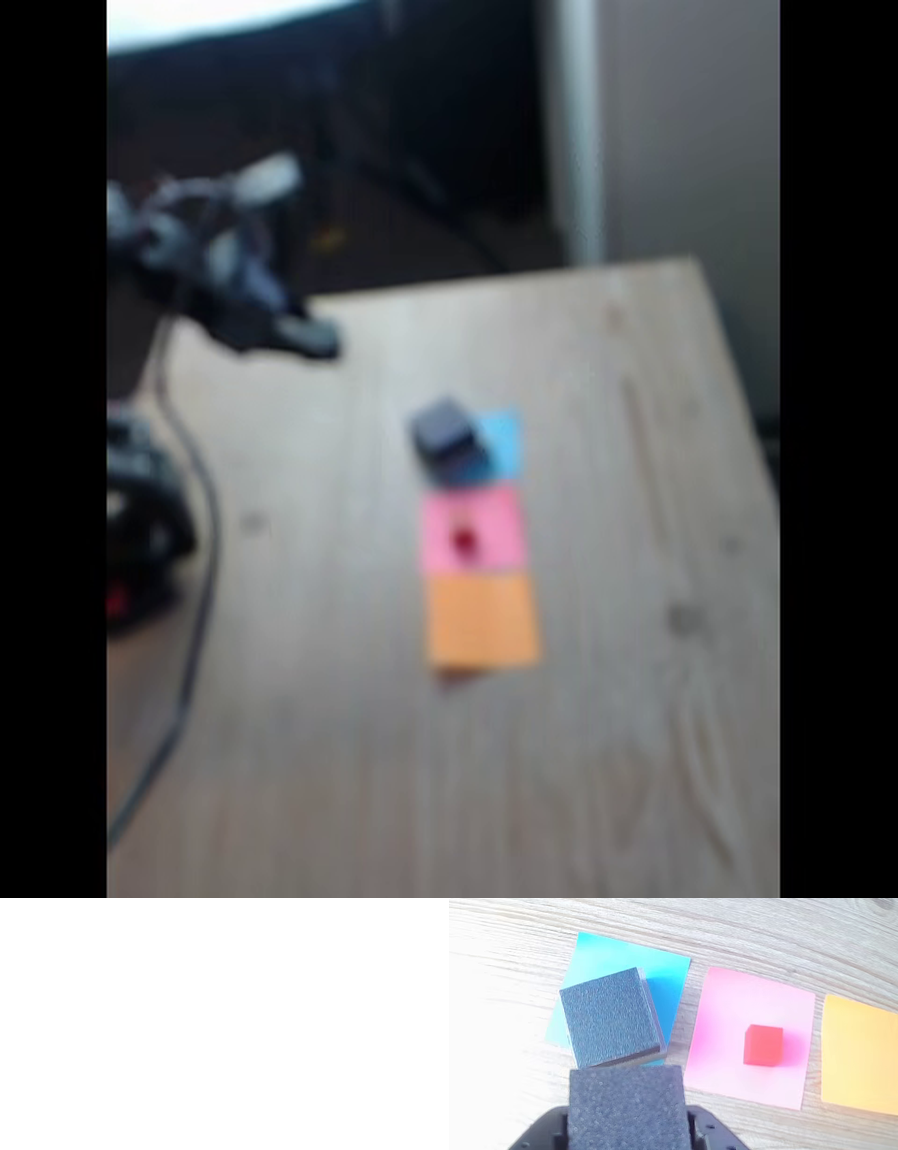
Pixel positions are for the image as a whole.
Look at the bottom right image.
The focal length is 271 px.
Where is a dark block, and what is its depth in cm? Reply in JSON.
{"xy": [624, 1114], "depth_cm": 11.0}
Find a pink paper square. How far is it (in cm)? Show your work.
Position in the image: (734, 1067)
Endpoints: (740, 1098), (766, 980)
Size in pixels = sqrt((766 - 740)^2 + (1098 - 980)^2) = 121 px
True size: about 14.2 cm
Depth = focal length * true size / size in pixels = 271 * 14.2 / 121 = 31.8 cm
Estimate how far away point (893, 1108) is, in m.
0.286
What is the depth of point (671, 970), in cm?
32.6
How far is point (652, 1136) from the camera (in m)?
0.106
